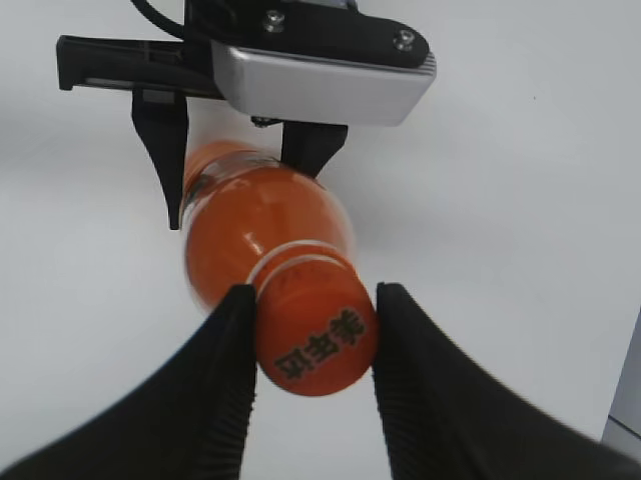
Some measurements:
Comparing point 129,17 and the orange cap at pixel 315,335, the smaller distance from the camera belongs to the orange cap at pixel 315,335.
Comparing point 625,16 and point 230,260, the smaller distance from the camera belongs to point 230,260.
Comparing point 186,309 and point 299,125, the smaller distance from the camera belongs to point 299,125.
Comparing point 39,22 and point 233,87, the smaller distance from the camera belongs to point 233,87.
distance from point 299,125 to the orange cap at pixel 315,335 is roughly 17 centimetres
